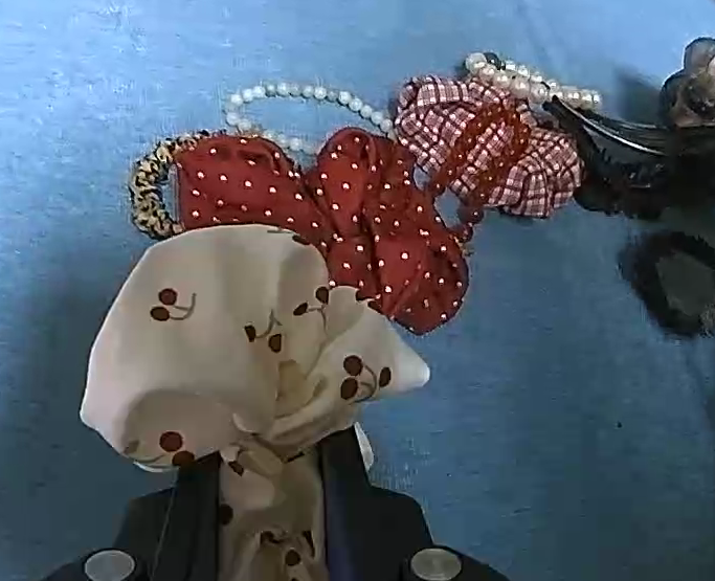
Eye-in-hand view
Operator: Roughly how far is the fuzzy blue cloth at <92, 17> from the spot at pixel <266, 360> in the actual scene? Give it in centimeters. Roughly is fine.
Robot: Looks like 23 centimeters.
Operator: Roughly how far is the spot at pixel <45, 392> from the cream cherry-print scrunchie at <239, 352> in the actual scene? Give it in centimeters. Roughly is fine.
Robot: Looks like 11 centimeters.
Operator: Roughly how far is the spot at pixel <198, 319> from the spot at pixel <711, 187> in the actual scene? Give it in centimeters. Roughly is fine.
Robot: Looks like 31 centimeters.
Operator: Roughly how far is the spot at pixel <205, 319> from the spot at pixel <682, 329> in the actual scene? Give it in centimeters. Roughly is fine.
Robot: Looks like 25 centimeters.
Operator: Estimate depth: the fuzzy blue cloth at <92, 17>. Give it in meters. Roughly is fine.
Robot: The depth is 0.26 meters.
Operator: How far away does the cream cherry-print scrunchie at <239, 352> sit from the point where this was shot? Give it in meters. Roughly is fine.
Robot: Roughly 0.10 meters from the viewpoint.
